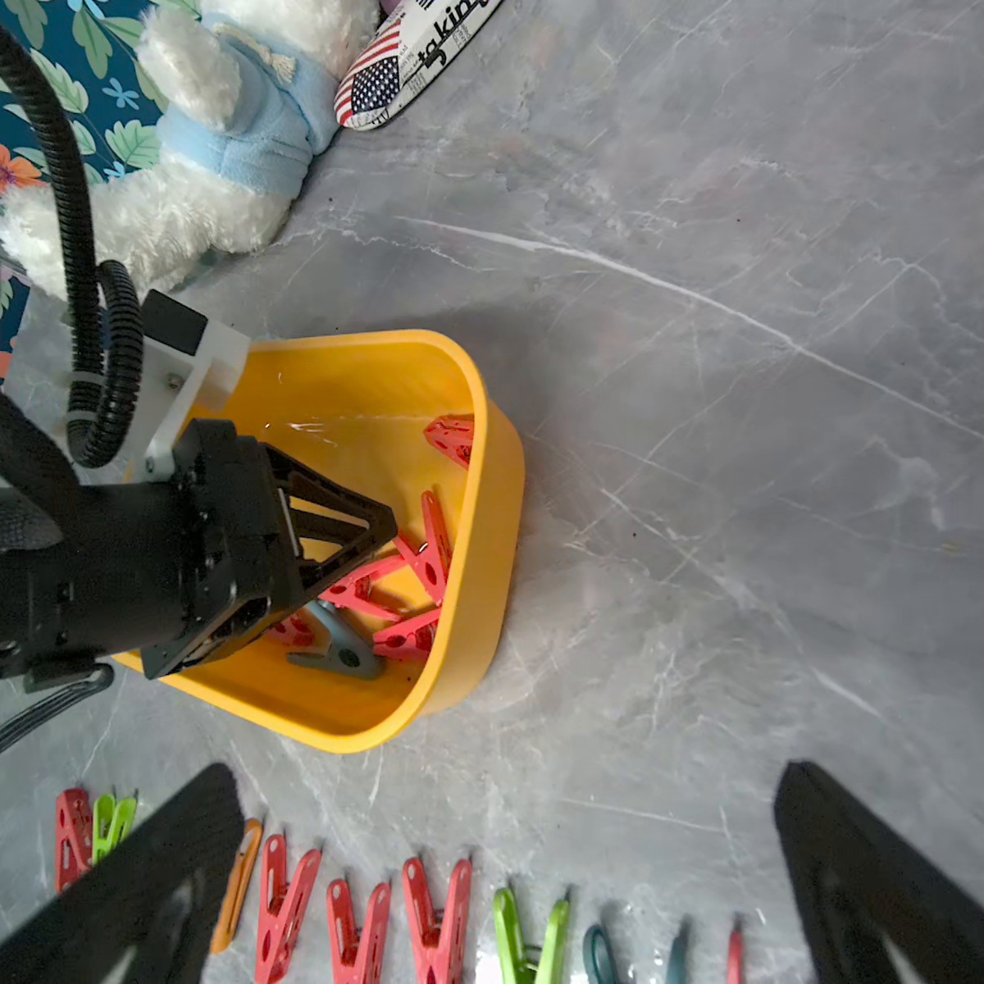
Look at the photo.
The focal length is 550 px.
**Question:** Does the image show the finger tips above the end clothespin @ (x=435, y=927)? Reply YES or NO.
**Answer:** YES

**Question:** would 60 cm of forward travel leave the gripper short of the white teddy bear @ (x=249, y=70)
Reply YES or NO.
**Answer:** NO

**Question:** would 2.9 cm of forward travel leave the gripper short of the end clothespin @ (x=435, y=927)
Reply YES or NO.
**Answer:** YES

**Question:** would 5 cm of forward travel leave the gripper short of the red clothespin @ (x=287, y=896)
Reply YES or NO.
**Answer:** YES

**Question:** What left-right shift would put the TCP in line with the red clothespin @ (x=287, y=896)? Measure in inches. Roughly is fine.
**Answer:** left by 4 in

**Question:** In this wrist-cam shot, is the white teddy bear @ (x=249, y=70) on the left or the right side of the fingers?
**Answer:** left

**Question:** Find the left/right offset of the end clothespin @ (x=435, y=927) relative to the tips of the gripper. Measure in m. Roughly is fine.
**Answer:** left by 0.03 m

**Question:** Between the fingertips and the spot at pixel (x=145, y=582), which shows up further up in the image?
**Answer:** the spot at pixel (x=145, y=582)

